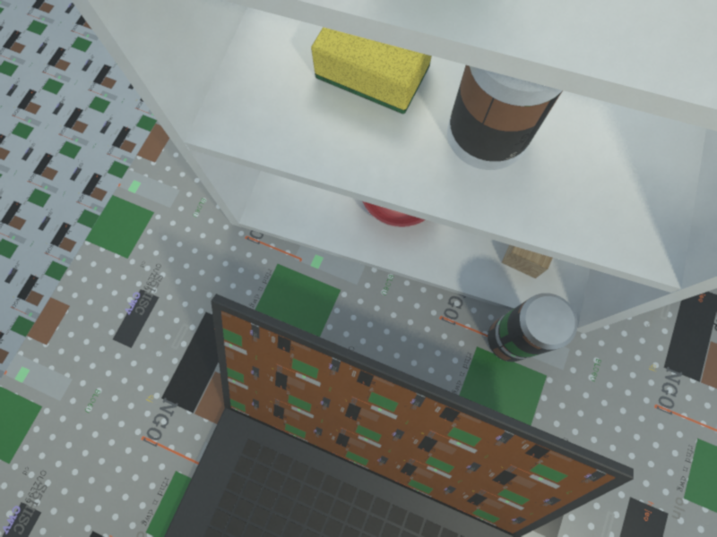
camera-to-sponge @ (369,68) distance: 40 centimeters
camera-to-can @ (533,328) distance: 45 centimeters
camera-to-point at (298,201) distance: 62 centimeters
camera-to-point at (592,404) distance: 56 centimeters
camera-to-point at (464,479) distance: 46 centimeters
camera-to-point at (234,452) distance: 54 centimeters
true distance the sponge @ (369,68) to the can @ (533,328): 27 centimeters
distance the point at (404,485) to the point at (574,268): 32 centimeters
